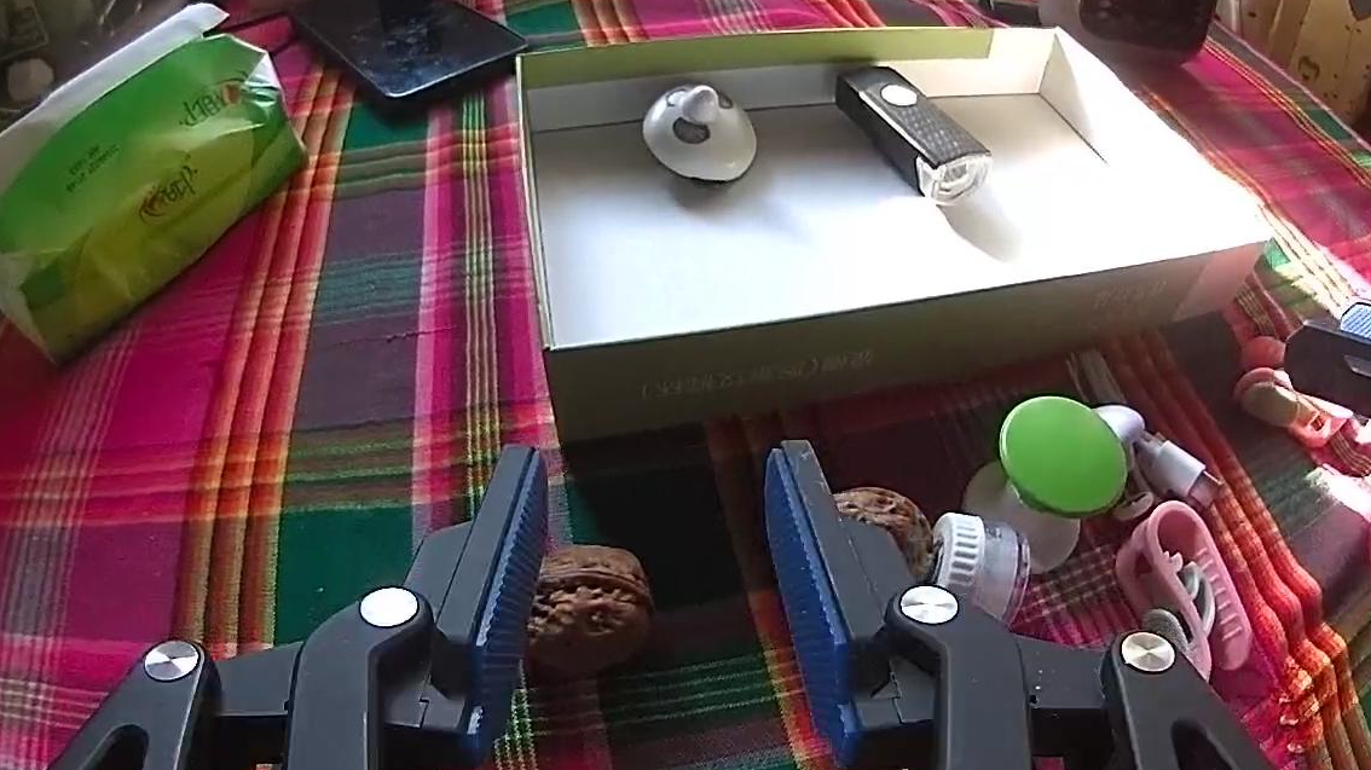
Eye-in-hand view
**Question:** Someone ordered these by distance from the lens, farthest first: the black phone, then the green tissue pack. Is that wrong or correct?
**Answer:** correct

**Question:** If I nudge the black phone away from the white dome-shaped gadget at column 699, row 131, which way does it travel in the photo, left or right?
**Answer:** left

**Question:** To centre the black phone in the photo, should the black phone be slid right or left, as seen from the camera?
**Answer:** right

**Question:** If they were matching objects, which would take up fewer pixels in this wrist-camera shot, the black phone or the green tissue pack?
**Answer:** the black phone

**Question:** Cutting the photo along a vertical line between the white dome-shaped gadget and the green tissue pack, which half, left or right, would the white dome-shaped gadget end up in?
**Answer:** right

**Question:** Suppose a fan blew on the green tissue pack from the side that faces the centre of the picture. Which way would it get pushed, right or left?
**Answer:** left

